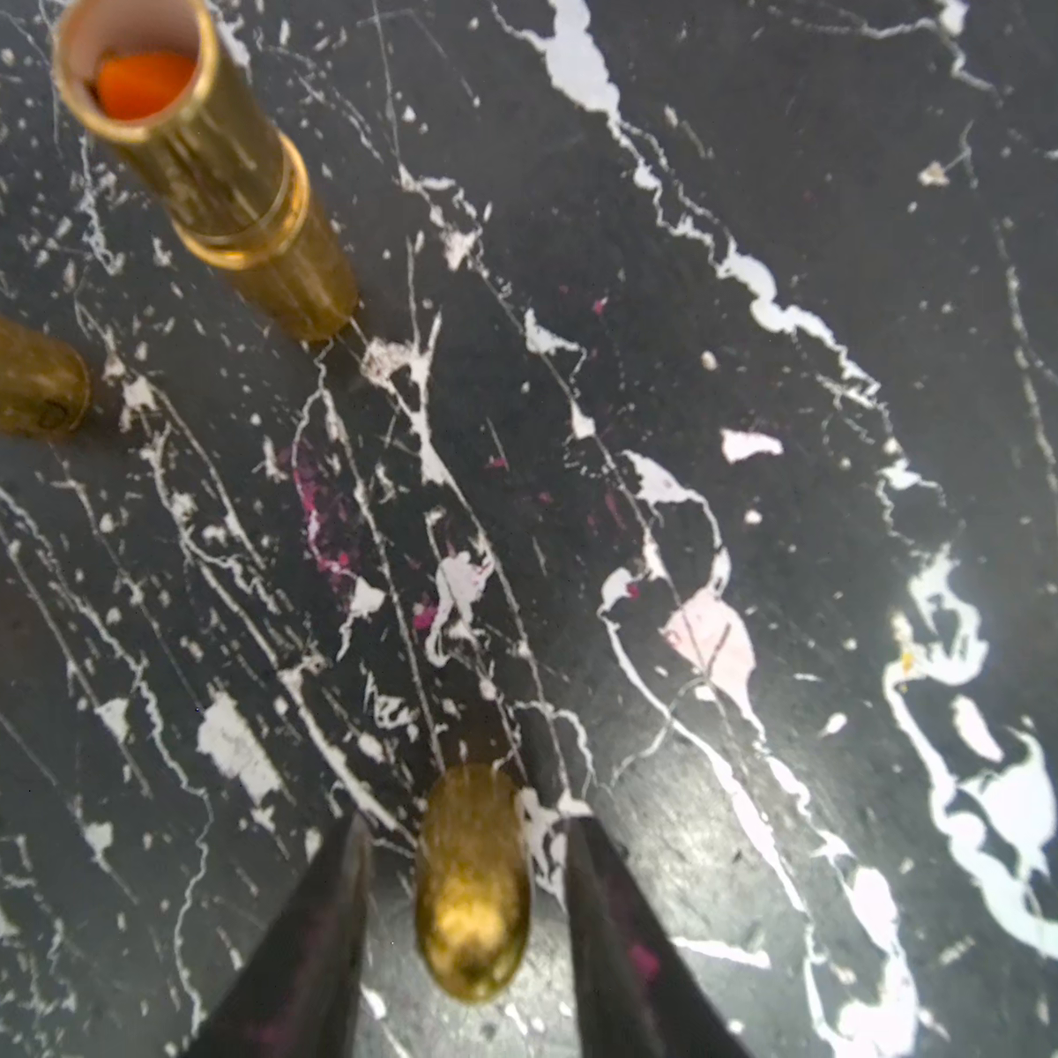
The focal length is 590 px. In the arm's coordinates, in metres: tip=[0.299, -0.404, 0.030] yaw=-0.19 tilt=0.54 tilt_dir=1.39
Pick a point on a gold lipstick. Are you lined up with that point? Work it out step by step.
Gold lipstick: pixel (472, 861)
Where the gripper would land: (474, 850)
Error right in the image: about 0.000 m
Error up in the image: about 0.004 m
Image right, in the arm's axes = (cos(yaw), sin(yaw)) = (cos(-0.19), sin(-0.19)) = (0.982, -0.189)
Image up, in the arm's axes = (-sin(yaw), cos(yaw)) = (0.189, 0.982)
Move = error right * image right + error up * image up = 0.000 * (0.982, -0.189) + 0.004 * (0.189, 0.982) = (0.001, 0.004) m
Target = tip + move = (0.299, -0.404) + (0.001, 0.004) = (0.300, -0.400) m
Distance to move = sqrt(0.001^2 + 0.004^2) = 0.004 m
Lined up (within 0.02 m)? 0.004 < 0.02, so yes
